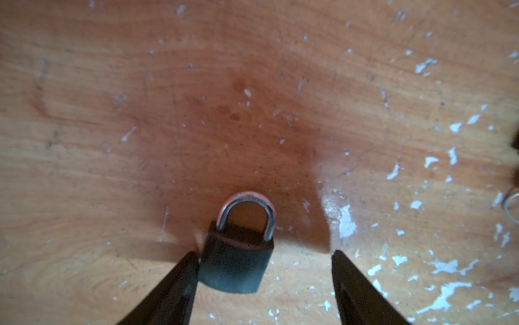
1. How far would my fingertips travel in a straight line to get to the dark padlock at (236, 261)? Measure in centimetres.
Something like 1.7 centimetres.
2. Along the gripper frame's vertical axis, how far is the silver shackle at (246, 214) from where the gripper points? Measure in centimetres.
Shift 2.3 centimetres up.
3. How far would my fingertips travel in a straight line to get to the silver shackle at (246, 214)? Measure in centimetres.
Something like 2.5 centimetres.
